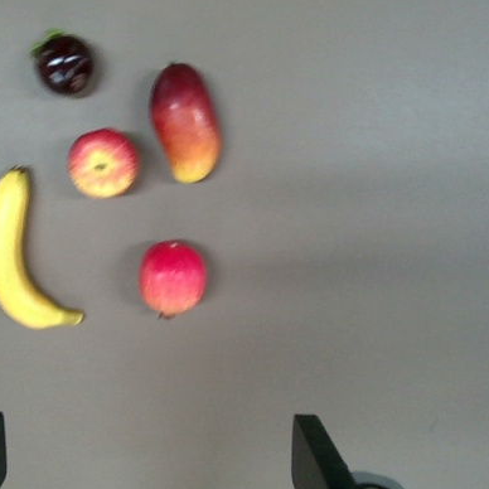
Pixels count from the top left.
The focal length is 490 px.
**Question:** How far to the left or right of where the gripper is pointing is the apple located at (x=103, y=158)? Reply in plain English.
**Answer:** 67 mm left.

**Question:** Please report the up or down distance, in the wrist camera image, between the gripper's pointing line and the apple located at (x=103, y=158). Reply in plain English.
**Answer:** Just 131 mm up.

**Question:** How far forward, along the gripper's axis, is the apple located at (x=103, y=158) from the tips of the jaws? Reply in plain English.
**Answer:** 346 mm along the approach axis.

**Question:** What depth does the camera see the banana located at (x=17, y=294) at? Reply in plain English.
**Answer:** About 554 mm from the camera.

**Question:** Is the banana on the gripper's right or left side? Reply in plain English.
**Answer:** From what I can see, left.

